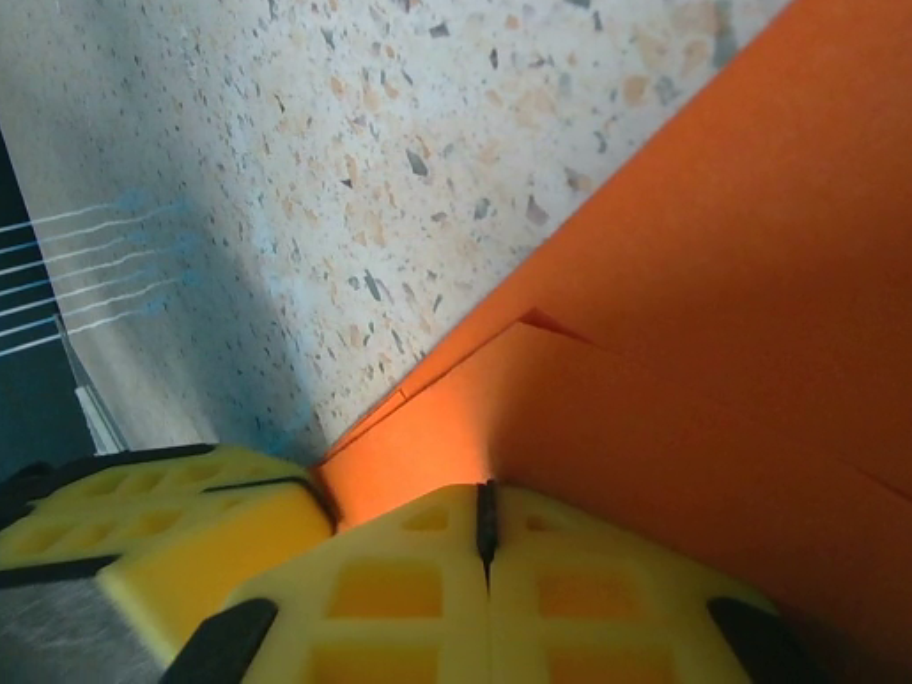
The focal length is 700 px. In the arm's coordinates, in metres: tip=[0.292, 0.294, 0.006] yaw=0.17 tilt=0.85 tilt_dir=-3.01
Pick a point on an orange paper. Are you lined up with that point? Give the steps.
Orange paper: pixel (799, 277)
Where the gripper would land, going straight down: (507, 513)
Offset right in the picture ≈ 0.034 m
Offset up in the picture ≈ 0.048 m
Picture right, in the arm's axes = (cos(yaw), sin(yaw)) = (cos(0.17), sin(0.17)) = (0.986, 0.169)
Picture up, in the arm's axes = (-sin(yaw), cos(yaw)) = (-0.169, 0.986)
Move = offset right × picture right + offset up × picture up = 0.034 × (0.986, 0.169) + 0.048 × (-0.169, 0.986) = (0.025, 0.053) m
Goal = tip + move = (0.292, 0.294) + (0.025, 0.053) = (0.317, 0.347) m
Length of the move = √(0.025² + 0.053²) = 0.059 m
Lined up (within 0.02 m)? 0.059 ≥ 0.02, so no
